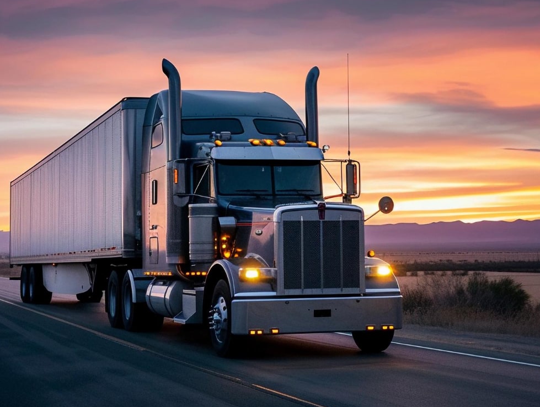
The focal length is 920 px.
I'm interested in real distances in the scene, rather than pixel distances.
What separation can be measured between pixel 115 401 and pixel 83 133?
569 inches

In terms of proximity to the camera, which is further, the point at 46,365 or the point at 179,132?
the point at 179,132

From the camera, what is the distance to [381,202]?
1446 cm

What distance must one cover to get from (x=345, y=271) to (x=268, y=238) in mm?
1314

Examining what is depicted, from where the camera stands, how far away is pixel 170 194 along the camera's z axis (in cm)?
1688

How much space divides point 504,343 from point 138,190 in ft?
26.6

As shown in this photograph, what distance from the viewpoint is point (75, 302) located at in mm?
34301

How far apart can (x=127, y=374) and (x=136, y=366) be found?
0.94 metres

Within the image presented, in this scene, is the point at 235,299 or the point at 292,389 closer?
the point at 292,389

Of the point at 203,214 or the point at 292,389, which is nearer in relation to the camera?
the point at 292,389

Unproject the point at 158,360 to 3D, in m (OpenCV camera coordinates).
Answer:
(-1.72, 2.43, 14.26)

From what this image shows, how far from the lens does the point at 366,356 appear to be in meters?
14.7

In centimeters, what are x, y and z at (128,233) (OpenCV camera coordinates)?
(-307, 65, 1989)

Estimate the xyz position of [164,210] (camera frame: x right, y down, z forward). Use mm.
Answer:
(-2006, 131, 17404)

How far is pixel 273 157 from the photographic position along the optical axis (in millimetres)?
16083

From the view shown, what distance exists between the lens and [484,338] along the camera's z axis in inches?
713

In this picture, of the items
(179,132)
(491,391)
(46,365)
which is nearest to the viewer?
(491,391)

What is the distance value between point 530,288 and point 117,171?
41421 millimetres

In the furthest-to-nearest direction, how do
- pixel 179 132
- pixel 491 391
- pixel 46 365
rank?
pixel 179 132, pixel 46 365, pixel 491 391

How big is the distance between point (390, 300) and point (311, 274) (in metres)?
1.39

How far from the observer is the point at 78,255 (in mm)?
24400

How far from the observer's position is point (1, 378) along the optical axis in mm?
12537

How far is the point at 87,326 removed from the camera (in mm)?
21576
